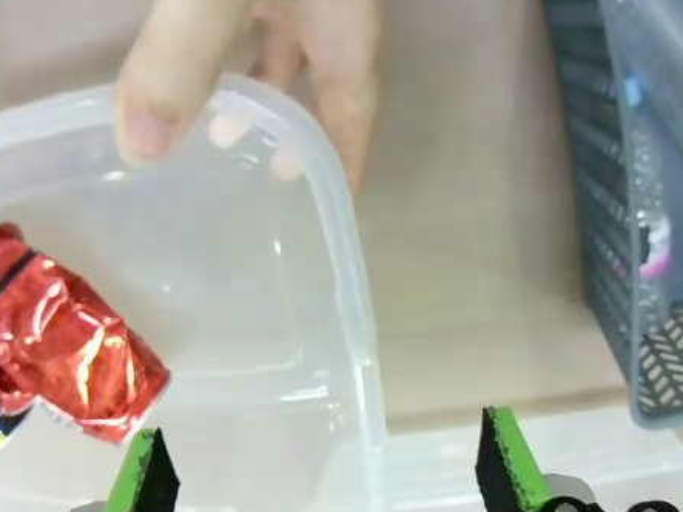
Depth of pixel x=384, y=125 from the viewer? 35.4 centimeters.
Depth of pixel x=467, y=201 from the viewer? 37.0 centimeters.
Depth of pixel x=541, y=290 from the viewer? 39.1 centimeters.
Depth of pixel x=48, y=36 from the viewer? 33.7 centimeters.
Depth of pixel x=535, y=336 from the viewer? 40.5 centimeters.
